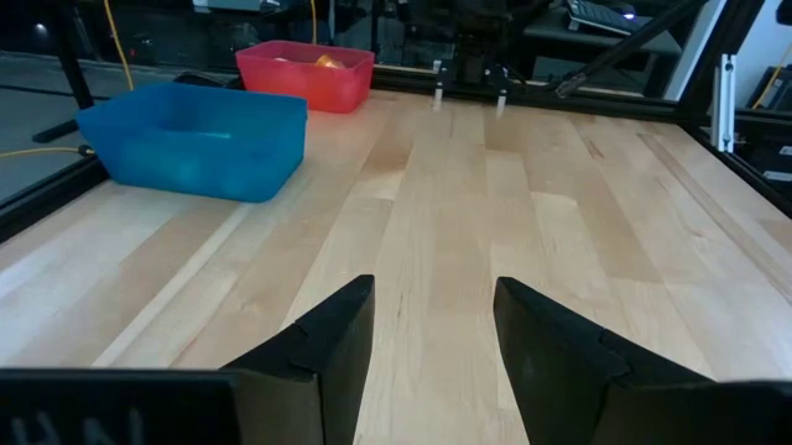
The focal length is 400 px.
Q1. alignment move for the blue bin at (207, 141) (centimeters)? No need to be exact.
A1. left 18, up 1

Q2. How far in the gripper's pointing direction does the blue bin at (207, 141) lie beyond the fingertips (centimeters)? No need to be exact.
A2. 25

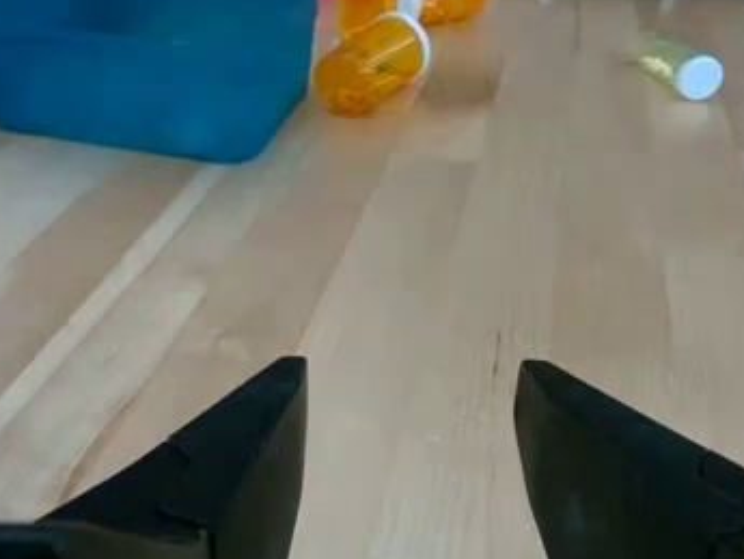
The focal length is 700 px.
Q3. alignment move for the blue bin at (126, 52) (centimeters)? No need to be exact.
A3. left 12, up 4

Q4. How far in the gripper's pointing direction does the blue bin at (126, 52) lie beyond the fingertips (centimeters)? No need to be exact.
A4. 27

